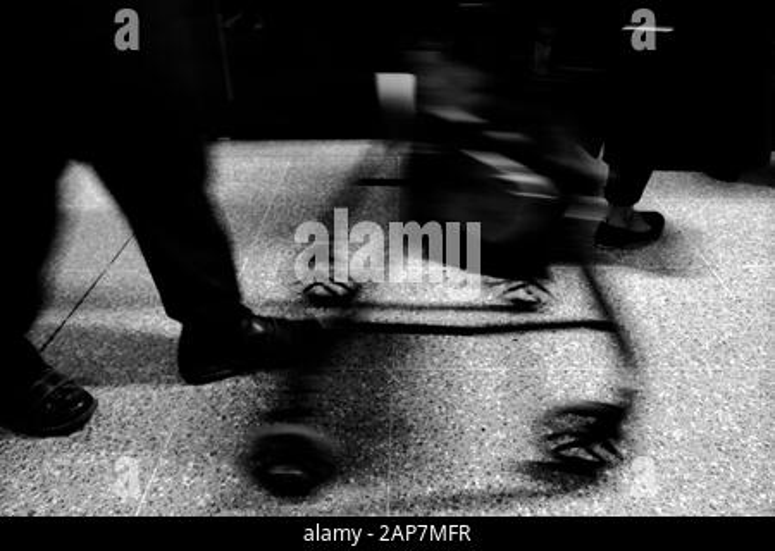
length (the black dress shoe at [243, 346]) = 0.3 metres
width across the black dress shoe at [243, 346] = 0.1 metres
